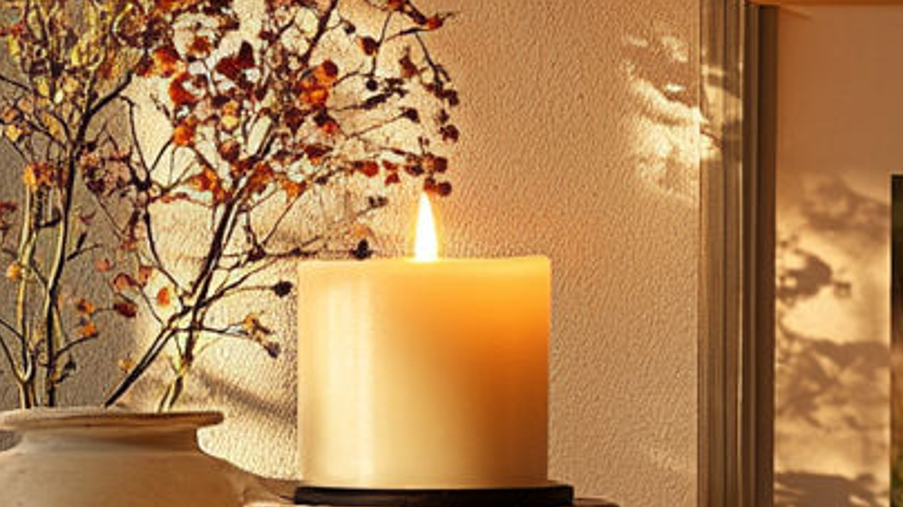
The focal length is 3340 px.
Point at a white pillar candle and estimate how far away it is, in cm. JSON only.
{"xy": [423, 371], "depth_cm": 98.4}
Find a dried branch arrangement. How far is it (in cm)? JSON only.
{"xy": [177, 30], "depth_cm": 110.9}
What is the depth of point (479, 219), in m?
1.123
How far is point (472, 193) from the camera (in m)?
1.123
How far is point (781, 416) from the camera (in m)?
1.104
